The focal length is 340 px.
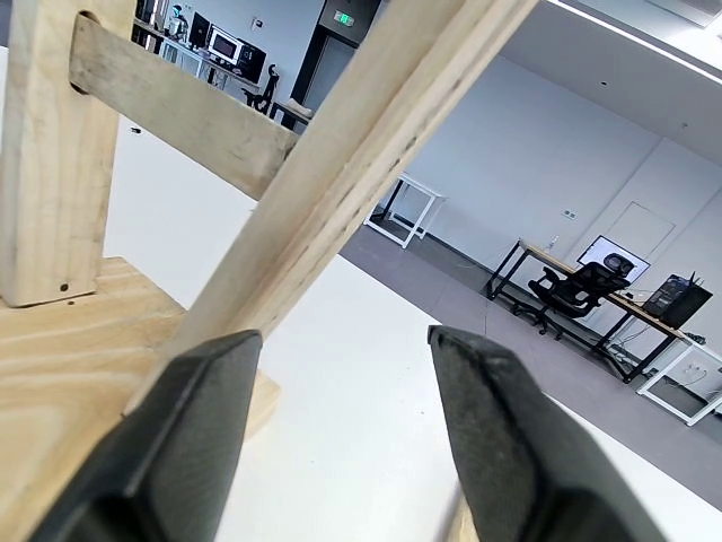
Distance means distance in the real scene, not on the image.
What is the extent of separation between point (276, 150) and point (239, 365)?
0.082m

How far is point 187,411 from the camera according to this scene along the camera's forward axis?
0.061 metres

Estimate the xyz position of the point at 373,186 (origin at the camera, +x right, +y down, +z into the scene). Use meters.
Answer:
(0.005, -0.038, 0.122)

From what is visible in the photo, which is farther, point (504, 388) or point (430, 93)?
point (430, 93)

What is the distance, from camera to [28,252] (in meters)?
0.175

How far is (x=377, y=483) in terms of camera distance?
22.4 cm

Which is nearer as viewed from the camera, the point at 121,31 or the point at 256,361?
the point at 256,361

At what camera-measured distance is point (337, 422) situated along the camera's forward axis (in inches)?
9.91

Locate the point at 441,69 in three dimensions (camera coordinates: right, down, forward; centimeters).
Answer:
(2.4, -6.6, 10.1)

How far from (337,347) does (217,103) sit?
23.6cm

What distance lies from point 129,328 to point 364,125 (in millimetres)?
187

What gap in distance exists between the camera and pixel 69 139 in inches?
6.45

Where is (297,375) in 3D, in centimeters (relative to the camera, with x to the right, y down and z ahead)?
(-5.0, 6.6, 27.5)

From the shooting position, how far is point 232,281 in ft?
0.426

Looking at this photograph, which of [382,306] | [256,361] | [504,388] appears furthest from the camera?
[382,306]

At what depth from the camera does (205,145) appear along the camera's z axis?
13.9cm

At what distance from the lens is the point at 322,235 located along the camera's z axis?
12.1 centimetres

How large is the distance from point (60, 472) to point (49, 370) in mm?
53

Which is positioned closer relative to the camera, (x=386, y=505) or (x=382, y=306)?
(x=386, y=505)

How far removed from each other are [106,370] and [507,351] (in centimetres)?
19.6

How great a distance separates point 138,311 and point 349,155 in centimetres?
18.5

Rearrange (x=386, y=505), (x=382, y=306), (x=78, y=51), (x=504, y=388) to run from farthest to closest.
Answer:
(x=382, y=306) > (x=386, y=505) > (x=78, y=51) > (x=504, y=388)

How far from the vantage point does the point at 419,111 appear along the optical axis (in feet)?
0.351
